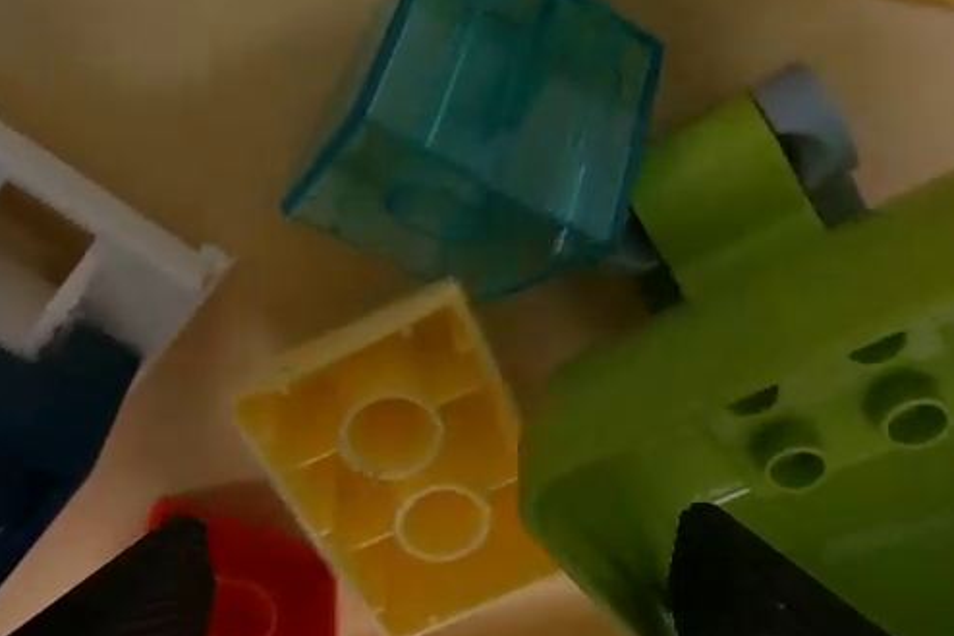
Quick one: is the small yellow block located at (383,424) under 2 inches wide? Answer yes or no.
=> Yes
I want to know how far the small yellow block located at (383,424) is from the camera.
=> In camera coordinates, the small yellow block located at (383,424) has a depth of 3.9 inches.
